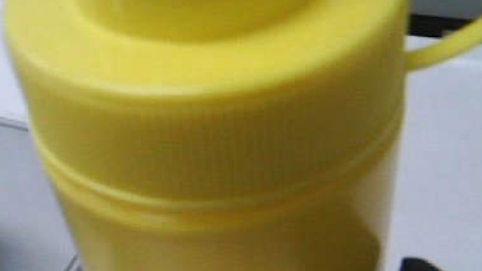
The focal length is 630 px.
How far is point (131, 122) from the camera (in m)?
0.077
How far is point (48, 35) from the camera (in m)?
0.085
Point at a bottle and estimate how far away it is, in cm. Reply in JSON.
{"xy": [208, 25], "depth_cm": 7.7}
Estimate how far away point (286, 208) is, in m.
0.087
